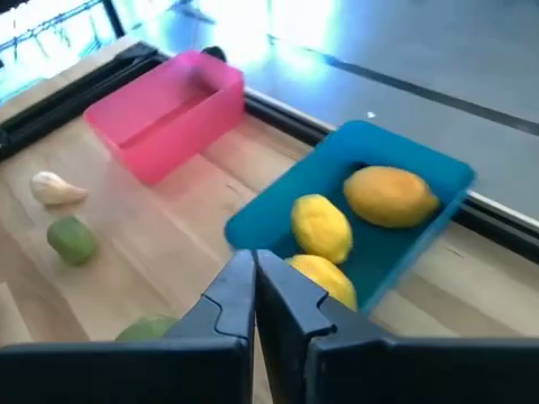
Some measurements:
When the garlic at (x=54, y=192) is the comparison point, does the yellow lemon at (x=313, y=265) sit farther from the camera or closer to it?
A: closer
B: farther
A: closer
Tell me whether the garlic at (x=54, y=192) needs to go down or up in the image to reach the yellow lemon at (x=313, y=265).
A: up
B: down
B: down
Horizontal direction for moving the garlic at (x=54, y=192) to the yellow lemon at (x=313, y=265)? (left/right)
A: right
B: left
A: right
Is the garlic at (x=54, y=192) narrower than 0.08 m or not?
A: Yes
B: No
A: Yes
